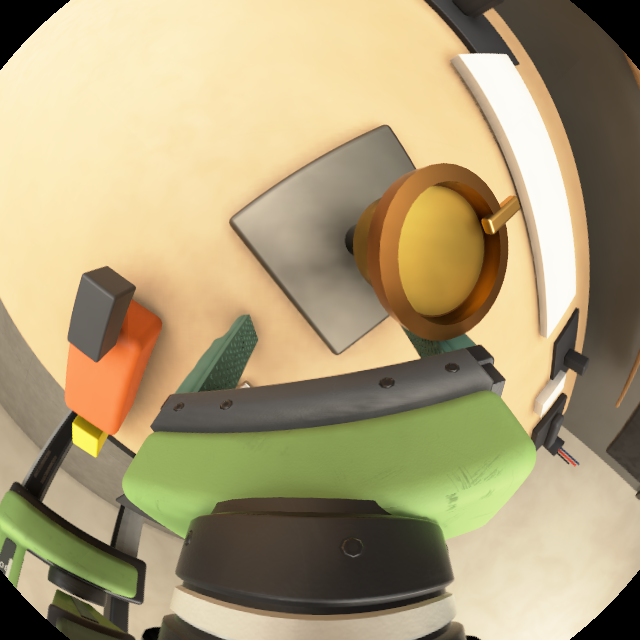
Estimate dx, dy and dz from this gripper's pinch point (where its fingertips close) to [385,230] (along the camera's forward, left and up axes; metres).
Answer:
(-0.113, -0.020, 0.024)

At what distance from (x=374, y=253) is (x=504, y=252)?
0.068 meters

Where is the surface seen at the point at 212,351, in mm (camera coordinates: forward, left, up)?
(135, 64, -19)

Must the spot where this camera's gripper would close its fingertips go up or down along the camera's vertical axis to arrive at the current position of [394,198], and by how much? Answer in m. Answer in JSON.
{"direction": "up", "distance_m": 0.035}

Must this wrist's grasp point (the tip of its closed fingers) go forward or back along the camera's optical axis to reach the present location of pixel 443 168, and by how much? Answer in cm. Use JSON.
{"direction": "back", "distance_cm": 11.7}

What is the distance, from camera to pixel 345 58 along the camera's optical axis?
4.94 inches

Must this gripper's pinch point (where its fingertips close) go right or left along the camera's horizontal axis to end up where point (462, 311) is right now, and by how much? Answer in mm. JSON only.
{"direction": "right", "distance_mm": 64}

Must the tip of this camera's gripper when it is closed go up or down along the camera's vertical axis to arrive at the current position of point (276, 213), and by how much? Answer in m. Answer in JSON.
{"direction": "up", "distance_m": 0.068}

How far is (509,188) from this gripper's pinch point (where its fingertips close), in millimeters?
278

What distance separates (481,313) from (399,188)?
2.68 inches

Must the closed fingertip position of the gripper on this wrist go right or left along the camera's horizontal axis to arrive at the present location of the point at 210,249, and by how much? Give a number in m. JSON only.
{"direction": "left", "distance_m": 0.083}

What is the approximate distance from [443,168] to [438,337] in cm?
6.7

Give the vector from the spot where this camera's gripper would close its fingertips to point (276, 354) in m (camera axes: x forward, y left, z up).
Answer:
(0.021, 0.038, -0.034)

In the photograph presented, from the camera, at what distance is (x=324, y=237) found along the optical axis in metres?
0.168

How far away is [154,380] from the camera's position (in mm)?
187

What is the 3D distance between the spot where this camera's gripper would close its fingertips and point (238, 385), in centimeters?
10.1

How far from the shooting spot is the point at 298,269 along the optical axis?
171 mm

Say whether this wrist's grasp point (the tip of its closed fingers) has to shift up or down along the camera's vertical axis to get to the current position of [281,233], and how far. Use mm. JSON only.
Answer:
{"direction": "up", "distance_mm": 55}

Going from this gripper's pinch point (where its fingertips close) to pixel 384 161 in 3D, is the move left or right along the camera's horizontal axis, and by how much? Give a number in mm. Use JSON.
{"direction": "right", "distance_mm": 48}

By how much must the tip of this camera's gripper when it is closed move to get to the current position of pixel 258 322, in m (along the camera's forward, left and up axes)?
(0.008, 0.051, -0.006)
